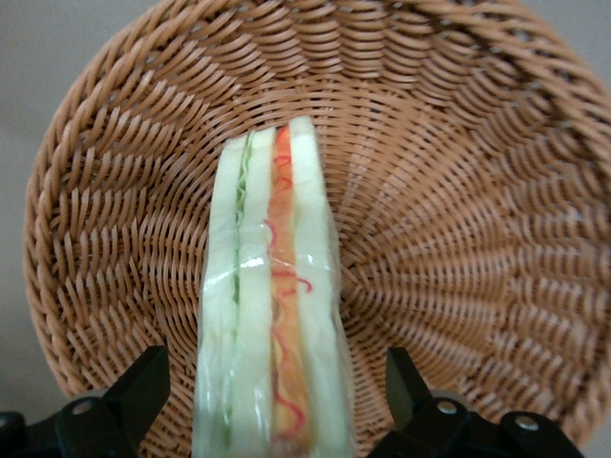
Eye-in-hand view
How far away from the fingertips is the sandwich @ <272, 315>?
Roughly 42 millimeters
